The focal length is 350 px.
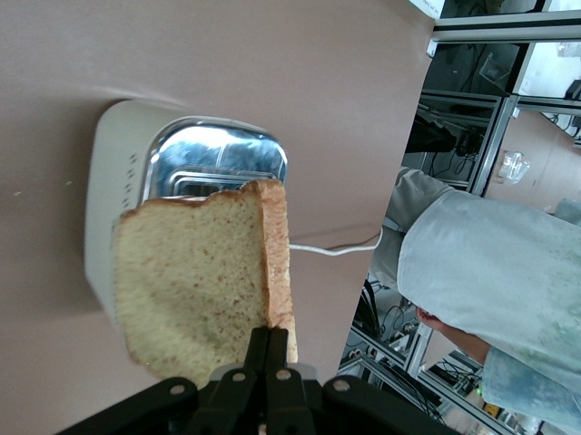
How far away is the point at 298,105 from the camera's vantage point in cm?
57.6

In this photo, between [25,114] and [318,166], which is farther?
[318,166]

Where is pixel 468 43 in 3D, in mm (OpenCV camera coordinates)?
(364, -365, 720)

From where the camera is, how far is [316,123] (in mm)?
615

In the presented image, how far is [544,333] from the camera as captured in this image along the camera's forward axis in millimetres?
754

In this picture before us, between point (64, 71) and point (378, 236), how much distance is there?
0.71m

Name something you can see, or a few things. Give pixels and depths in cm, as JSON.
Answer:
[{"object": "bread", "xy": [195, 282], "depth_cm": 17.6}, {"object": "grey shirt", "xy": [490, 273], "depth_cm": 84.7}, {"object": "cream toaster", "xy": [110, 208], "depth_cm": 33.7}]

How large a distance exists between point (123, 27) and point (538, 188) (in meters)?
1.96

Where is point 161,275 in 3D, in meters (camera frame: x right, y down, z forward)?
(-0.070, 0.030, 0.185)

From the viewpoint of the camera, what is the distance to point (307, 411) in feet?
0.30

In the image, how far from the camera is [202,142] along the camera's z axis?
29.2 cm

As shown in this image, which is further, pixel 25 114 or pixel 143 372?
pixel 143 372

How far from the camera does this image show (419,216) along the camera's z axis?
1044 mm

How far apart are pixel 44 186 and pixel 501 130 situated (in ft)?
4.40

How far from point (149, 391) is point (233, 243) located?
0.243 ft

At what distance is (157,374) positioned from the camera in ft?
0.61

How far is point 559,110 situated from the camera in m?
1.18

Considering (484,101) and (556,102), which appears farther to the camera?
(484,101)
